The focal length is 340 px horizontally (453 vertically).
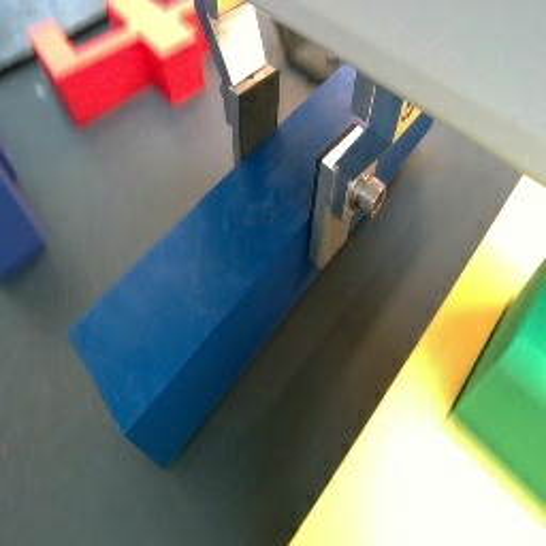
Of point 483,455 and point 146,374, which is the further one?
point 146,374

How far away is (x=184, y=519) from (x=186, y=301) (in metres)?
0.062

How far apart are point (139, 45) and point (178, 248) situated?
0.173m

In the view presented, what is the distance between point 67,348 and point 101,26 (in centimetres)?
26.2

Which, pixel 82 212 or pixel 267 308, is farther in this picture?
pixel 82 212

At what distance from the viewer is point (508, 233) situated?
11.0cm

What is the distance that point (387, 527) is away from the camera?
0.074 m

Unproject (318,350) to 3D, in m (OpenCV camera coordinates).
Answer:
(0.024, 0.026, 0.154)

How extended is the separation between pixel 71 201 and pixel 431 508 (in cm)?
22.2

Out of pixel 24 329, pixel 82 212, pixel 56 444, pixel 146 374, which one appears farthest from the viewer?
pixel 82 212

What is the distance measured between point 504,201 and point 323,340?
0.127m

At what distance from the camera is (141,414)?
0.353 feet

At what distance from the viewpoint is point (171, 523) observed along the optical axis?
12.5 centimetres

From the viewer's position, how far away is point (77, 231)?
197mm

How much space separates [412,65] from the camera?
5.9cm

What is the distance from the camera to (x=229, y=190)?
0.498 feet

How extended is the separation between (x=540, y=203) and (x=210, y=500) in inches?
5.71

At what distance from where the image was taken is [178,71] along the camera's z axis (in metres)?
0.242

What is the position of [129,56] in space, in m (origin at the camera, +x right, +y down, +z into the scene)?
(-0.102, -0.122, 0.246)

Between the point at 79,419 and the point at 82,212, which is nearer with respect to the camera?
the point at 79,419

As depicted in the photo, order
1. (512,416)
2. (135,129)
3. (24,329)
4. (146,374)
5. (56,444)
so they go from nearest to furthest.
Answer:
1. (512,416)
2. (146,374)
3. (56,444)
4. (24,329)
5. (135,129)

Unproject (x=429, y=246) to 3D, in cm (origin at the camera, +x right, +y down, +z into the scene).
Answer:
(8.7, -1.2, 17.8)

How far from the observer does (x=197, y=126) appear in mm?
238
